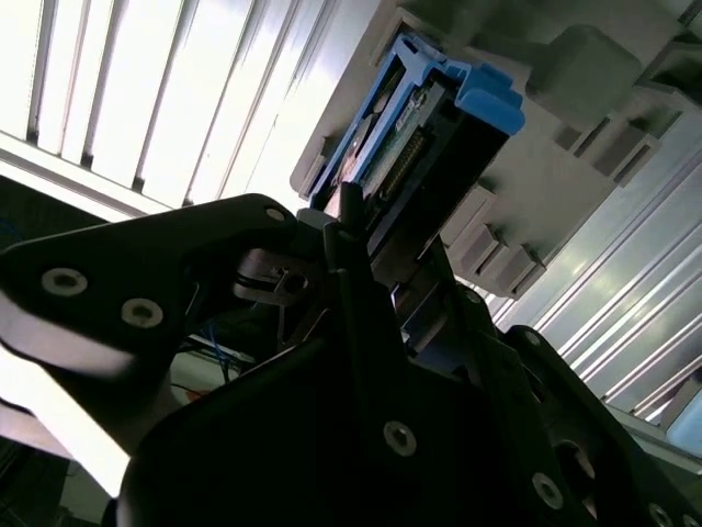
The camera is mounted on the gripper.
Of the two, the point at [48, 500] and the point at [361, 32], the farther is the point at [48, 500].
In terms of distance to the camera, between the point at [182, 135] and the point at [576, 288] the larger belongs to the point at [576, 288].
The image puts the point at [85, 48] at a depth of 11.3 inches.
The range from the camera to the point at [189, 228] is 3.6 inches.
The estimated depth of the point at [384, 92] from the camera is 8.2 inches.
